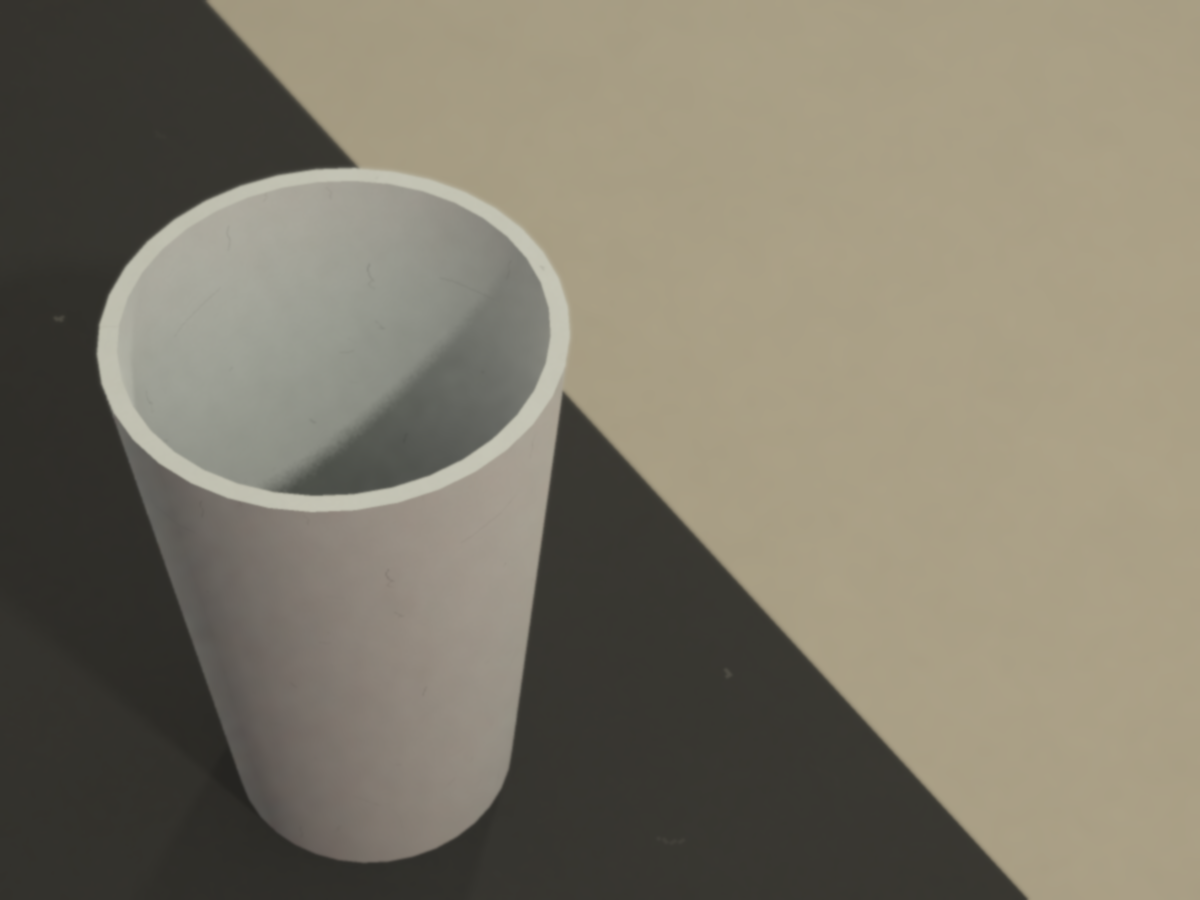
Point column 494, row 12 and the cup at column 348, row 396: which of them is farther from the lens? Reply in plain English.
Comparing the cup at column 348, row 396 and point column 494, row 12, the more distant object is point column 494, row 12.
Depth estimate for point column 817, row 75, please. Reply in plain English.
The camera is separated from point column 817, row 75 by 1613 mm.
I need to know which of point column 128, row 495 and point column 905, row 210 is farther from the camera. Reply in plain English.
Looking at point column 128, row 495 and point column 905, row 210, the one further back is point column 905, row 210.
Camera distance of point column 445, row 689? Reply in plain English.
The depth of point column 445, row 689 is 440 mm.
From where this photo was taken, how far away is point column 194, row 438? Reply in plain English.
Seen from the camera, point column 194, row 438 lies at a depth of 450 mm.
